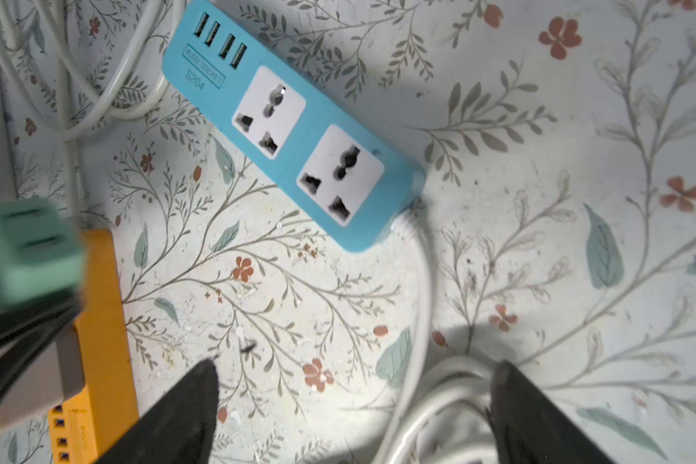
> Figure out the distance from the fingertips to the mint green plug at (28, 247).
About 5.1 inches.
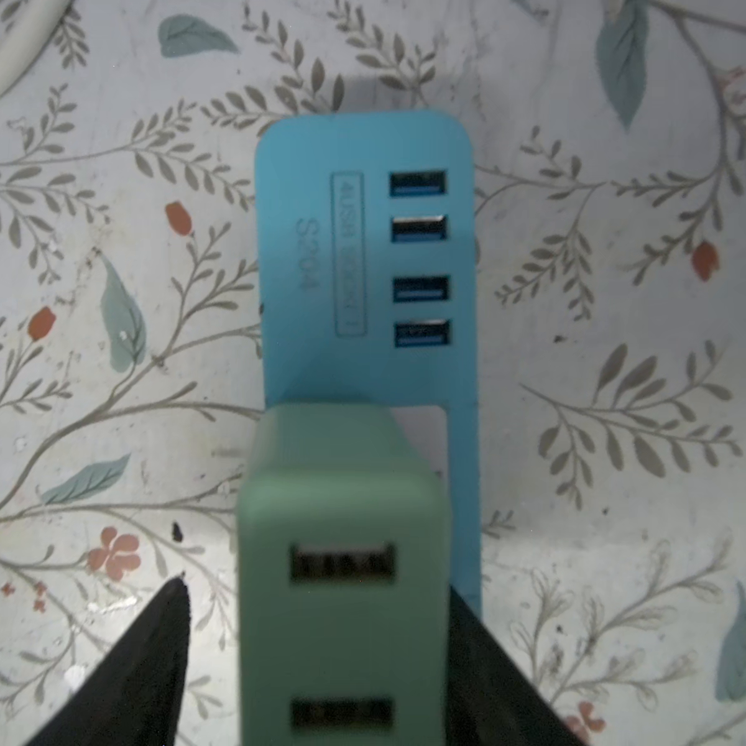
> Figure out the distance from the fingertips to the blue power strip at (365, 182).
About 3.6 inches.
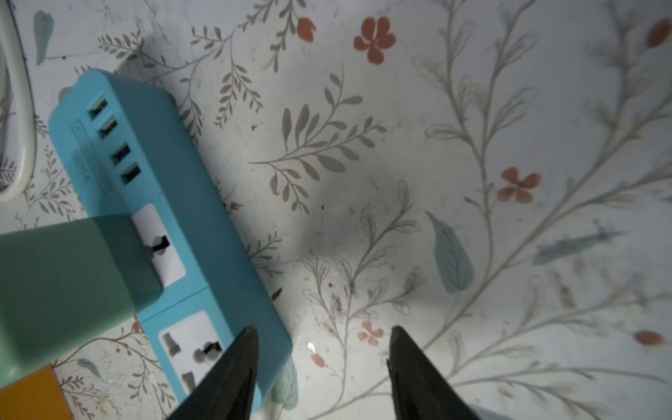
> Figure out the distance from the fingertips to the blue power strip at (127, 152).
About 4.6 inches.
